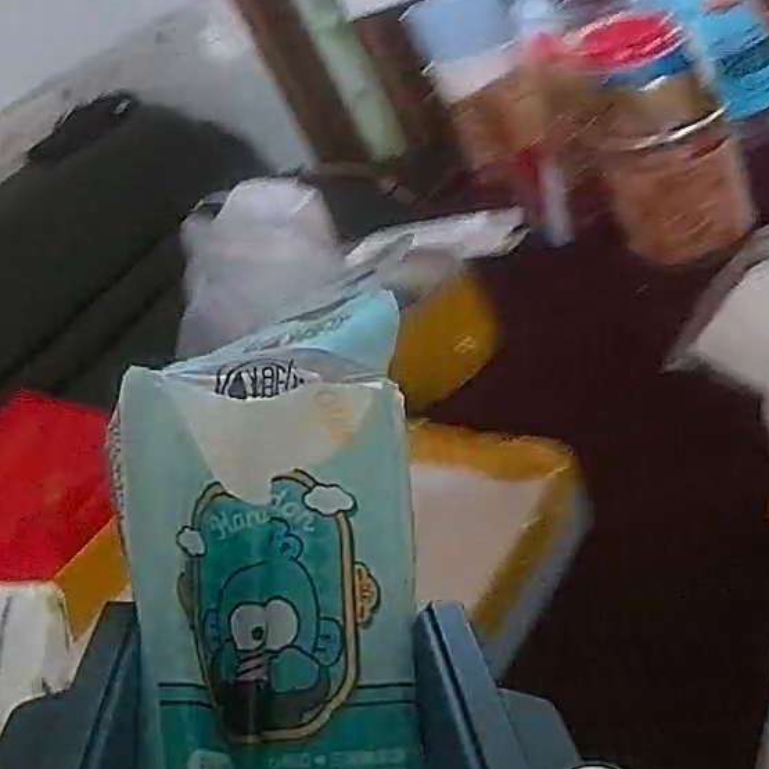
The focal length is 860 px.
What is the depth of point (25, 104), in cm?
151.3
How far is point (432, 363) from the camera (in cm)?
43.7
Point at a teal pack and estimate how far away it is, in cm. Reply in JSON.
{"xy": [268, 453], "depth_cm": 11.5}
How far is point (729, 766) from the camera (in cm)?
20.6
